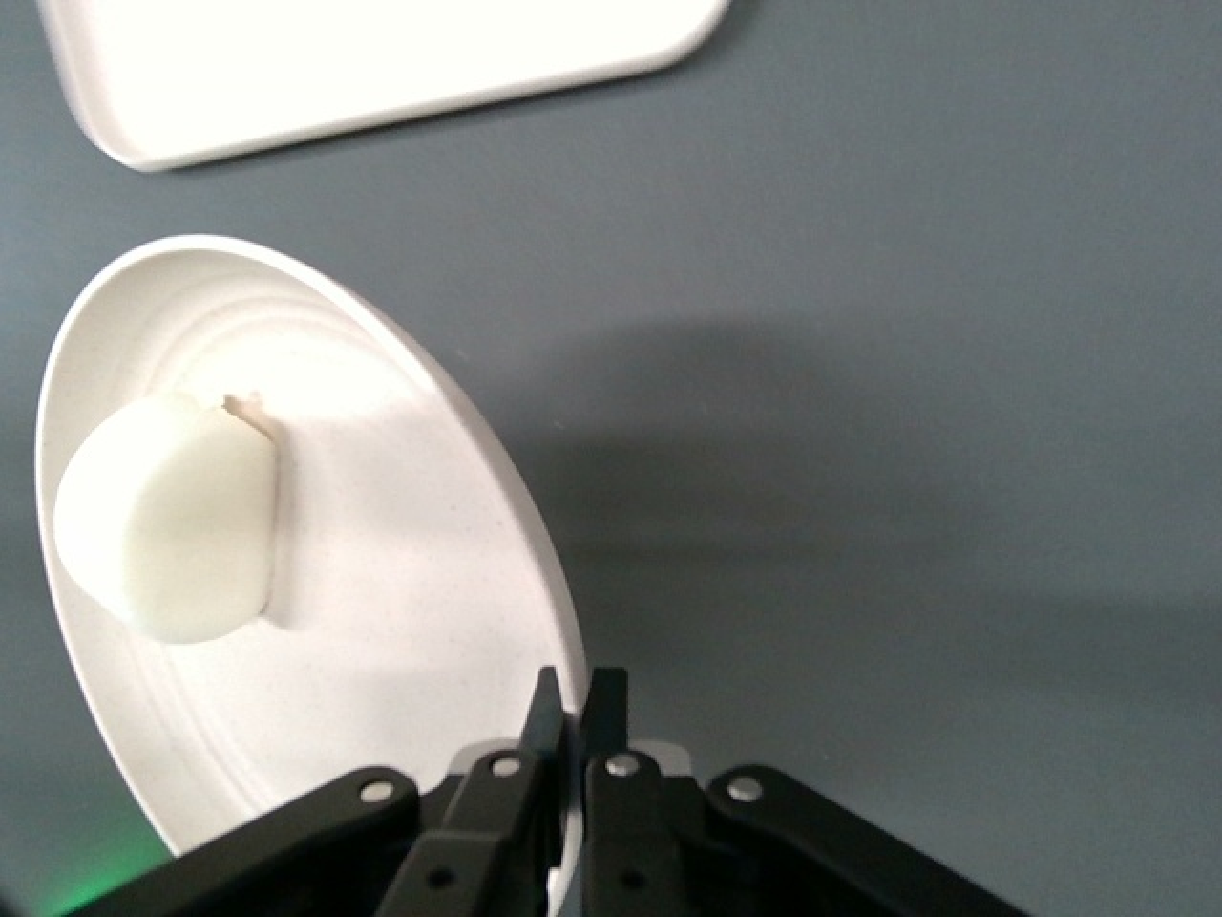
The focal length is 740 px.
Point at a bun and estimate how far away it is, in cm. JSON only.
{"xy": [168, 520], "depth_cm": 17.6}
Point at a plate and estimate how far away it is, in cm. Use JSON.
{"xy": [382, 593], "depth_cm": 18.4}
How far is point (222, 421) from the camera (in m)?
0.182
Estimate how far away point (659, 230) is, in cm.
27.6
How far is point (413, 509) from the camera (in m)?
0.171
